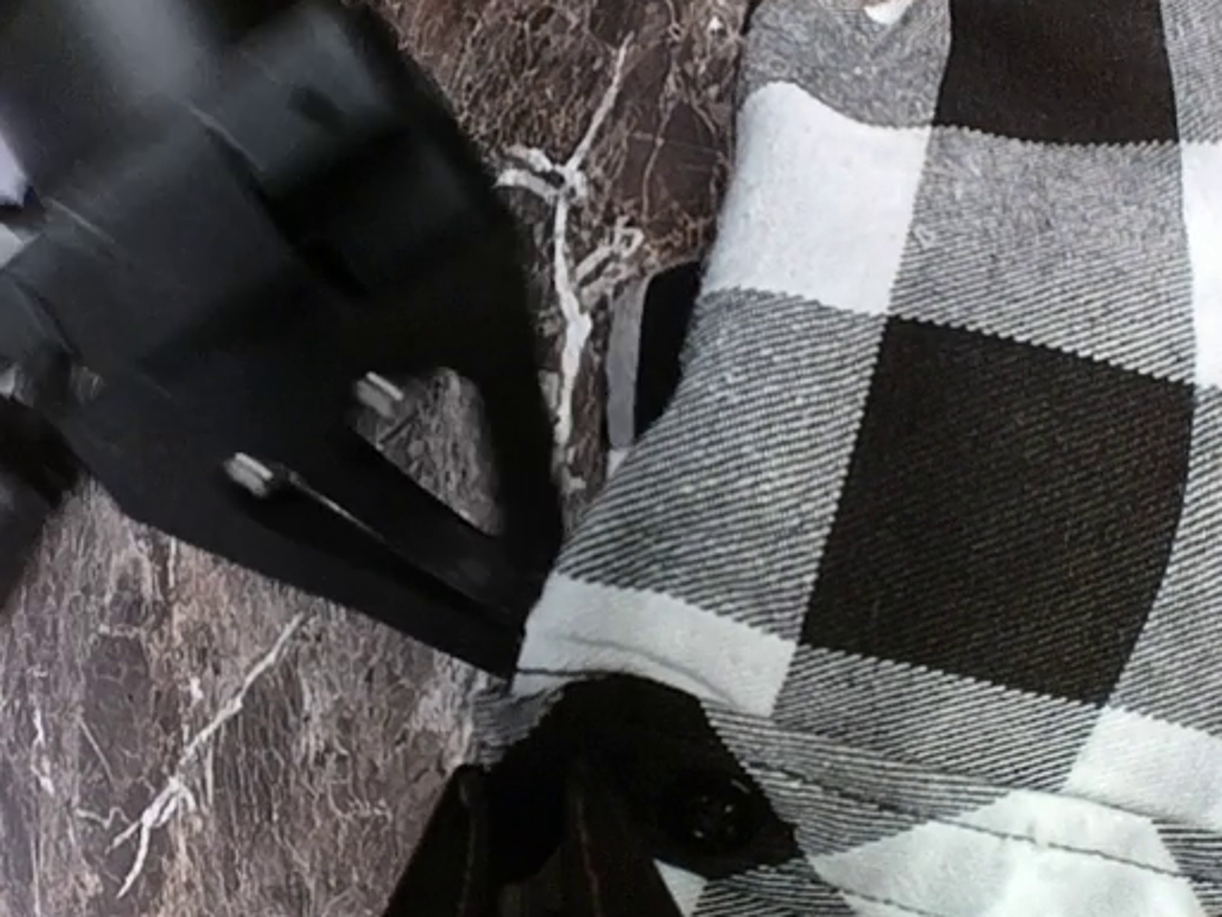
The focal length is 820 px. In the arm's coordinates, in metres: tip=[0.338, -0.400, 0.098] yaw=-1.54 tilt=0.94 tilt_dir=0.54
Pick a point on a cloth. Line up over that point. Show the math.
Cloth: at (944, 529)
Where the gripper would land: (740, 728)
Error right in the image ≈ 0.051 m
Error up in the image ≈ 0.027 m
Image right, in the arm's axes = (cos(yaw), sin(yaw)) = (cos(-1.54), sin(-1.54)) = (0.031, -1.000)
Image up, in the arm's axes = (-sin(yaw), cos(yaw)) = (1.000, 0.031)
Move = error right · image right + error up · image up = 0.051 · (0.031, -1.000) + 0.027 · (1.000, 0.031) = (0.029, -0.050) m
Goal = tip + move = (0.338, -0.400) + (0.029, -0.050) = (0.367, -0.450) m
Length of the move = √(0.029² + (-0.050)²) = 0.058 m
Lined up to begin with (within 0.02 m)? 0.058 ≥ 0.02, so no
